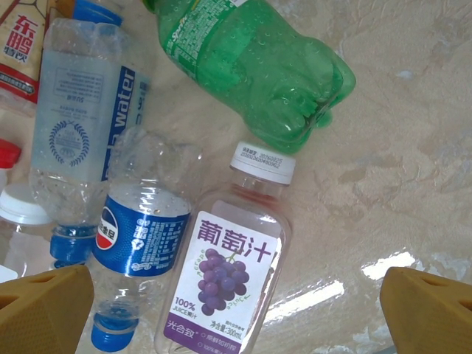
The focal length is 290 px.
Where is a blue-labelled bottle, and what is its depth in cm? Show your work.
Position in the image: (155, 178)
Edges: (97, 234), (176, 251)
Span in pixels = √((176 - 97)² + (251 - 234)²) = 81 px
True span ≈ 5.1 cm
Depth = focal length × true span / span in pixels = 290 × 5.1 / 81 = 18.3 cm
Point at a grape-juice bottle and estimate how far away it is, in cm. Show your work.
Position in the image: (233, 252)
Edges: (184, 242), (278, 273)
Span in pixels = √((278 - 184)² + (273 - 242)²) = 99 px
True span ≈ 6.3 cm
Depth = focal length × true span / span in pixels = 290 × 6.3 / 99 = 18.5 cm
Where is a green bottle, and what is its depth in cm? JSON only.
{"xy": [281, 77], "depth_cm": 14.1}
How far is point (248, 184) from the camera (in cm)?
17.9
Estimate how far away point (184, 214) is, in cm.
18.9
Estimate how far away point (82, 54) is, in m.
0.176
